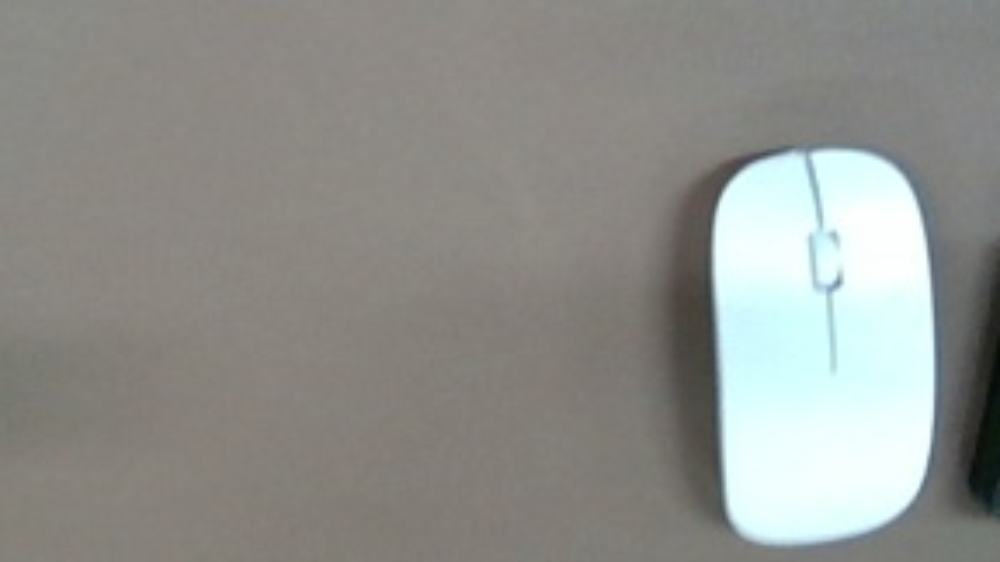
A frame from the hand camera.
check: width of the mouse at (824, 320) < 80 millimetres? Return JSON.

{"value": true}

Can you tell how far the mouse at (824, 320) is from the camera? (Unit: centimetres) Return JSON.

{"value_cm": 35.3}

